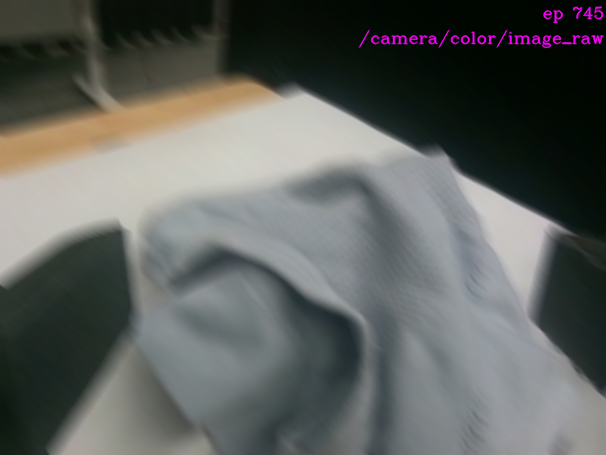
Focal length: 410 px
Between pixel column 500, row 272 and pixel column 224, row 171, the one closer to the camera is pixel column 500, row 272.
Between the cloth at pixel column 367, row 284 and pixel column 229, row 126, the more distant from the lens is pixel column 229, row 126.
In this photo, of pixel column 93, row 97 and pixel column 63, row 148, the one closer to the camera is pixel column 63, row 148.
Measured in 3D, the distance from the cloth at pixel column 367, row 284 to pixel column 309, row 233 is 0.034 m.
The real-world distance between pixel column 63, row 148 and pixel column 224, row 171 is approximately 0.156 m.
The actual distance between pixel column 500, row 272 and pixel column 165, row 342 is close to 0.151 m.
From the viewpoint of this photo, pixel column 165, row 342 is 0.176 m away.
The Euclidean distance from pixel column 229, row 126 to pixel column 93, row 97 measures 1.413 m.
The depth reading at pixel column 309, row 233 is 0.185 m.
